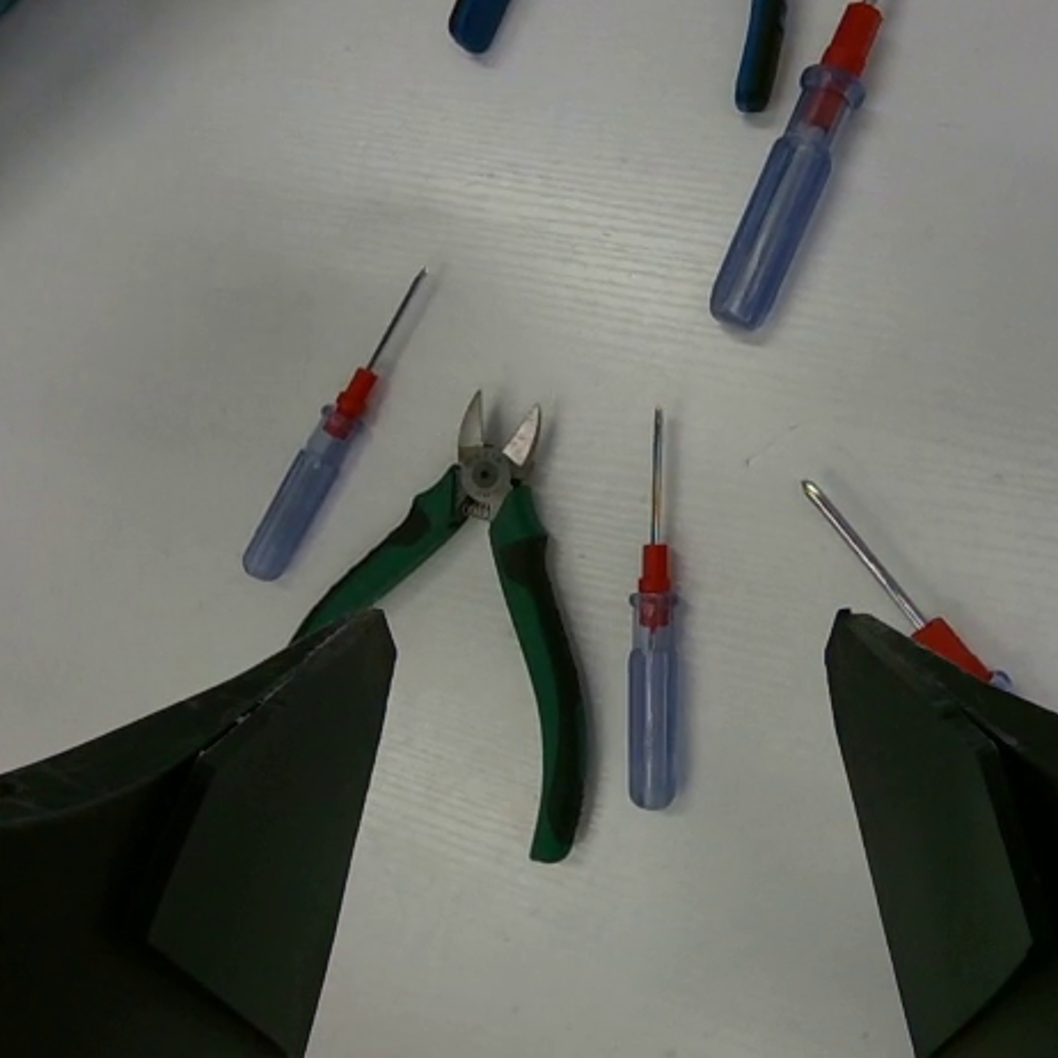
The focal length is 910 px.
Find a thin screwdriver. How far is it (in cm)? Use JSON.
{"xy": [314, 472], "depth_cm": 32.0}
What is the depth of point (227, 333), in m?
0.342
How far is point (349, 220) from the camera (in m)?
0.329
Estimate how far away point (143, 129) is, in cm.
35.5
